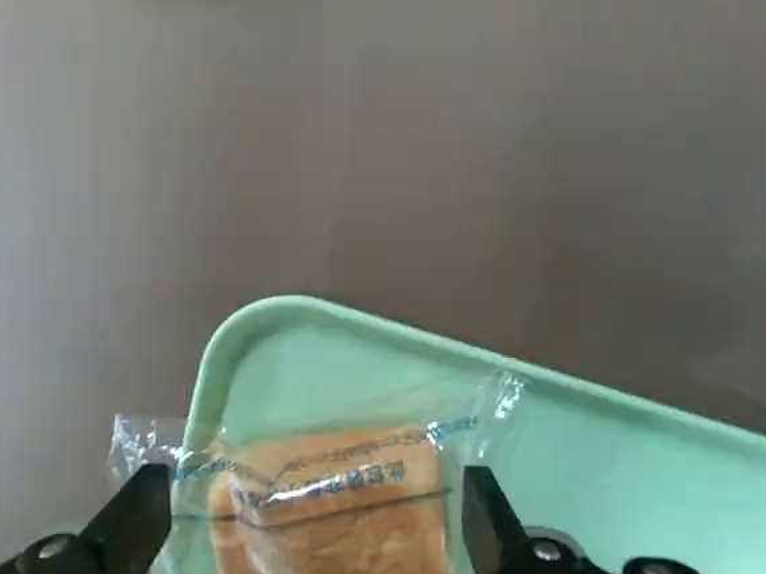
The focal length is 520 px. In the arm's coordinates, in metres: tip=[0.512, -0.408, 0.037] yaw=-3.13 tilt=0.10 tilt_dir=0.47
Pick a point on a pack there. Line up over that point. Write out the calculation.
Pack there: pixel (324, 514)
Where the gripper would land: (332, 434)
Offset right in the picture ≈ 0.000 m
Offset up in the picture ≈ -0.024 m
Picture right, in the arm's axes = (cos(yaw), sin(yaw)) = (cos(-3.13), sin(-3.13)) = (-1.000, -0.012)
Picture up, in the arm's axes = (-sin(yaw), cos(yaw)) = (0.012, -1.000)
Move = offset right * picture right + offset up * picture up = 0.000 * (-1.000, -0.012) + (-0.024) * (0.012, -1.000) = (0.000, 0.024) m
Goal = tip + move = (0.512, -0.408) + (0.000, 0.024) = (0.512, -0.384) m
Distance to move = sqrt(0.000^2 + 0.024^2) = 0.024 m
Already lined up (within 0.02 m)? 0.024 >= 0.02, so no
